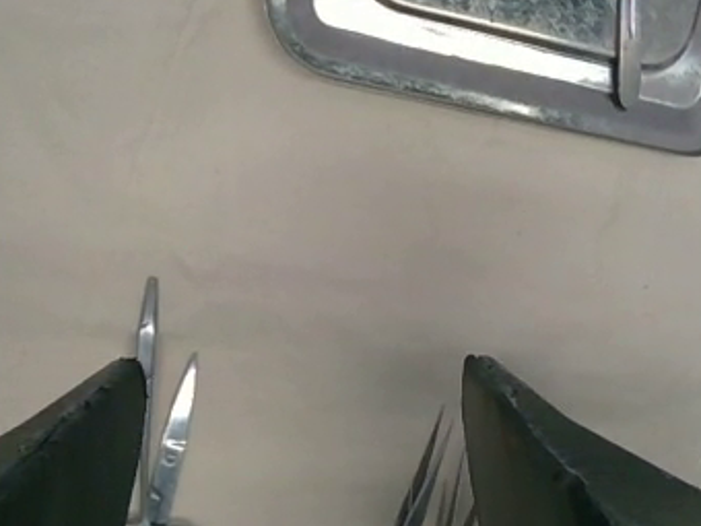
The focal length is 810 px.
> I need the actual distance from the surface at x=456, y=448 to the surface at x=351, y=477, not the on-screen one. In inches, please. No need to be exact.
2 in
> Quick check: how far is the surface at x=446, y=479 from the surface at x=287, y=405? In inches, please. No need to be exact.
4 in
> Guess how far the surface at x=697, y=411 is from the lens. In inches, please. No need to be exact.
17 in
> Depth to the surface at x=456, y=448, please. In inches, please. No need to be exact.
15 in
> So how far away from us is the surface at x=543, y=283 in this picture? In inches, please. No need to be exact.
15 in
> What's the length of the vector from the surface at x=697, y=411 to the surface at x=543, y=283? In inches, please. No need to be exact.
5 in
